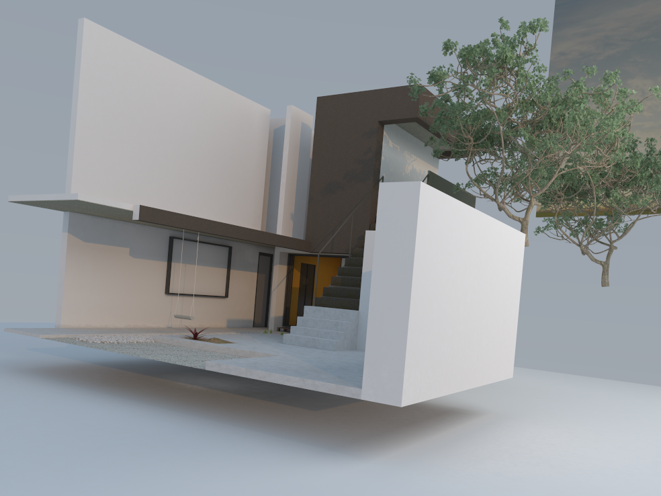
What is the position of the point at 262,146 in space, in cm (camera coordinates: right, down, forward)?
(-177, -264, 1595)

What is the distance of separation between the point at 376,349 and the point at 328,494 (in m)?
1.73

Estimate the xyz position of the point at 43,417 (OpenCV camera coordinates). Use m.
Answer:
(-3.42, 2.01, 6.92)

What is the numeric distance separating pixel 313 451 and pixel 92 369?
6050 millimetres

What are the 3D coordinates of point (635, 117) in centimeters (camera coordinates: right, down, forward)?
(1095, -467, 2179)

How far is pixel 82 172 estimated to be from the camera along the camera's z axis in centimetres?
1147

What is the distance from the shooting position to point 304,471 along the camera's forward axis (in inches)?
222

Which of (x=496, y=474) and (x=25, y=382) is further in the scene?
(x=25, y=382)

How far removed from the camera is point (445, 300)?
273 inches

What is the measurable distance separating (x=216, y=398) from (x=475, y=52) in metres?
6.70

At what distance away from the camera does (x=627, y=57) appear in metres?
22.3

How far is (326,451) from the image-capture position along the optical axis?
6.42m

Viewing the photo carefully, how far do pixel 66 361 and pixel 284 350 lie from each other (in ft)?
15.8

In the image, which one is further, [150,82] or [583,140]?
[150,82]

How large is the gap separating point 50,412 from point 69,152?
586 centimetres

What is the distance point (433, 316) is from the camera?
668 cm

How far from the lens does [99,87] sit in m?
11.8

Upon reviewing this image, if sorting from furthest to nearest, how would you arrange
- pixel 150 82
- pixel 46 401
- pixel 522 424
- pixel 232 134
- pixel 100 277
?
pixel 232 134, pixel 150 82, pixel 100 277, pixel 522 424, pixel 46 401

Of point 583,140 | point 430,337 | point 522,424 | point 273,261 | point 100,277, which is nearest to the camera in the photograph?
point 430,337

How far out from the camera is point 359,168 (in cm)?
1394

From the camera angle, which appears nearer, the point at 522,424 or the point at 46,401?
the point at 46,401

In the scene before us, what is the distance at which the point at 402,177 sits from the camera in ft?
49.2

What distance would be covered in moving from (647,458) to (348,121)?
9610 mm
